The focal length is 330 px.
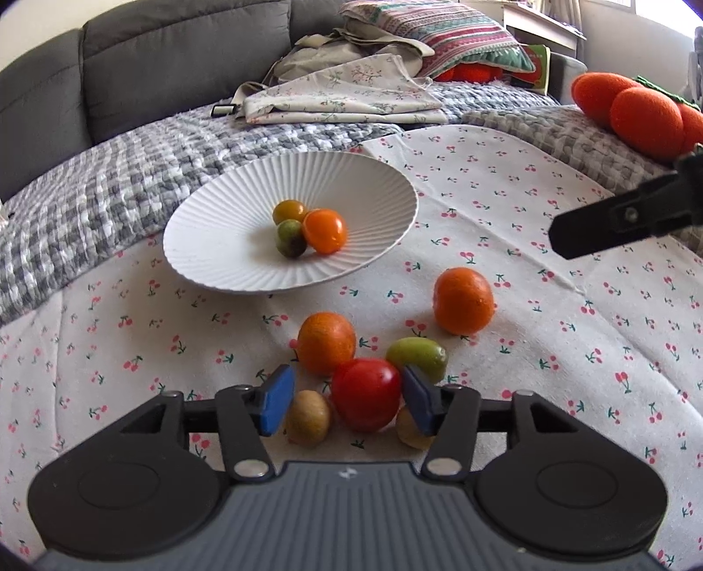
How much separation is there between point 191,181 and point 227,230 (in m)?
0.108

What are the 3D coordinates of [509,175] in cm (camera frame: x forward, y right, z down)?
(34.1, 19.6, -14.4)

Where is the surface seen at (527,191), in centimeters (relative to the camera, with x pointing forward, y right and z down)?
(32.1, 20.6, -11.8)

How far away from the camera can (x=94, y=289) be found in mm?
267

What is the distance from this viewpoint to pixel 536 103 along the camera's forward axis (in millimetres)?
586

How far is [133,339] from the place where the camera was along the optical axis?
0.218m

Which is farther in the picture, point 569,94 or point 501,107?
point 569,94

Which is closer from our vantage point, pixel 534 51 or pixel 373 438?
pixel 373 438

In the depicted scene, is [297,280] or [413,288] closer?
[297,280]

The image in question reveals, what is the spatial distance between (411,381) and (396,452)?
0.057 metres

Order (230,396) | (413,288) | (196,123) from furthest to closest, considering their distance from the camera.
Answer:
(196,123)
(413,288)
(230,396)

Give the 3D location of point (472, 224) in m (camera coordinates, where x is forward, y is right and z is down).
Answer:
(0.290, 0.119, -0.067)

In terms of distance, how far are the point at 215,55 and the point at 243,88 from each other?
0.160m

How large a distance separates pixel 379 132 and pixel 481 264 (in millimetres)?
251

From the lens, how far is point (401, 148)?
39.5 cm

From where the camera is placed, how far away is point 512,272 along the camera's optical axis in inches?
9.46

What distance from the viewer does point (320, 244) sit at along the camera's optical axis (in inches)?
9.39

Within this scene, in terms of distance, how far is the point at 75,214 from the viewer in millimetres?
277

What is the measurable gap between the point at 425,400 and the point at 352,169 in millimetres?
269

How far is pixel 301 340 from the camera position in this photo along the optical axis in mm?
181

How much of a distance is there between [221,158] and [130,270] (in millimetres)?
170

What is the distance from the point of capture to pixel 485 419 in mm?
89

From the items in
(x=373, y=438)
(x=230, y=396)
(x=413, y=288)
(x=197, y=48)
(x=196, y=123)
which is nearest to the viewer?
(x=230, y=396)
